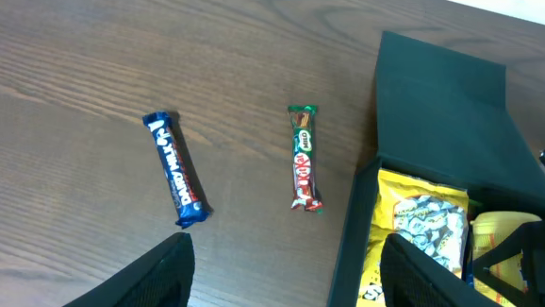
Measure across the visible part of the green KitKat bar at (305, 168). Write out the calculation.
Actual span: about 13.2 cm
Edges: (303, 105), (307, 211)
Span in the image = sqrt((307 - 303)^2 + (211 - 105)^2) = 106 px
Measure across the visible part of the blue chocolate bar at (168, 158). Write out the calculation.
Actual span: about 14.0 cm
Edges: (150, 114), (194, 222)
Span in the image = sqrt((194 - 150)^2 + (222 - 114)^2) = 117 px
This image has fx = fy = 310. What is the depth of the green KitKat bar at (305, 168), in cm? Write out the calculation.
Depth = focal length * actual span / span in the image = 310 * 13.2 / 106 = 38.6 cm
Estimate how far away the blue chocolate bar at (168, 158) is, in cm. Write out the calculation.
Depth = focal length * actual span / span in the image = 310 * 14.0 / 117 = 37.1 cm
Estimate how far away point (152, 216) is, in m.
0.353
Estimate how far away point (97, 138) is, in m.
0.379
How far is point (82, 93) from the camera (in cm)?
39.8
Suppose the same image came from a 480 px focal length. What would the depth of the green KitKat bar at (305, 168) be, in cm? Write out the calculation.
Depth = focal length * actual span / span in the image = 480 * 13.2 / 106 = 59.8 cm
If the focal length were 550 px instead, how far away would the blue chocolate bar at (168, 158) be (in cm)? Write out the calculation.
Depth = focal length * actual span / span in the image = 550 * 14.0 / 117 = 65.8 cm
